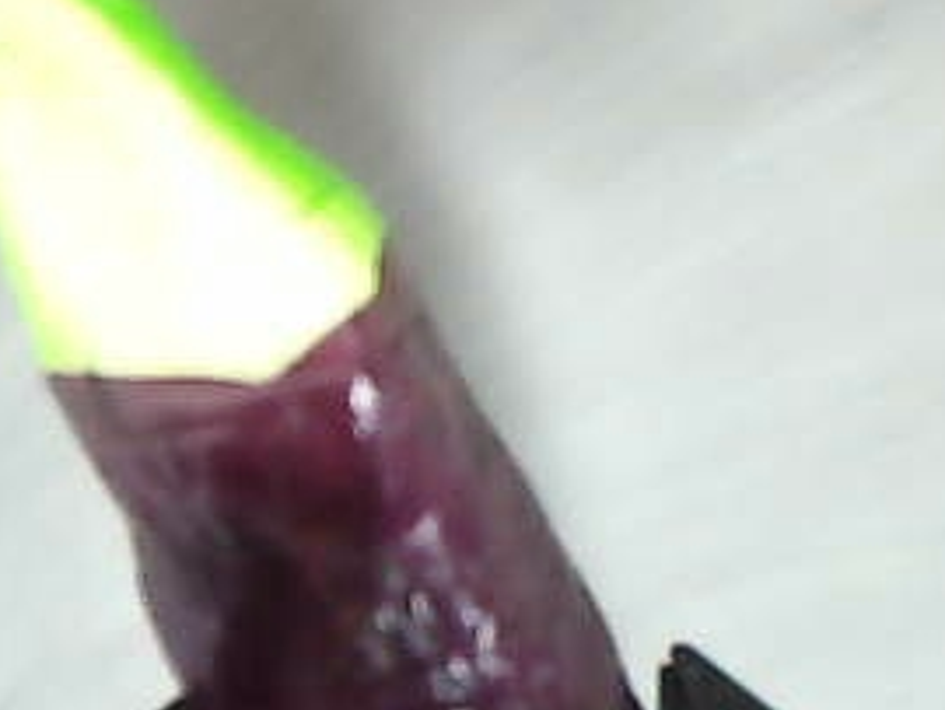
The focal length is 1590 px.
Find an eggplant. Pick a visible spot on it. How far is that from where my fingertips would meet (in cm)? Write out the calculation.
Where the fingertips would meet: at (463, 700), depth ≈ 13.3 cm
Eggplant: at (372, 606), depth ≈ 9.6 cm
Forward = object depth − fingertip depth = 9.6 − 13.3 = -3.7 cm
Right of the fingertips ≈ -0.5 cm
Down from the fingertips ≈ -1.3 cm
Total distance = √(forward² + right² + down²) = √((-3.7)² + (-0.5)² + (-1.3)²) = 4.0 cm
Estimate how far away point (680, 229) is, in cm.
22.4
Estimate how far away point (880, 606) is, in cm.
24.7
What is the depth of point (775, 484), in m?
0.238
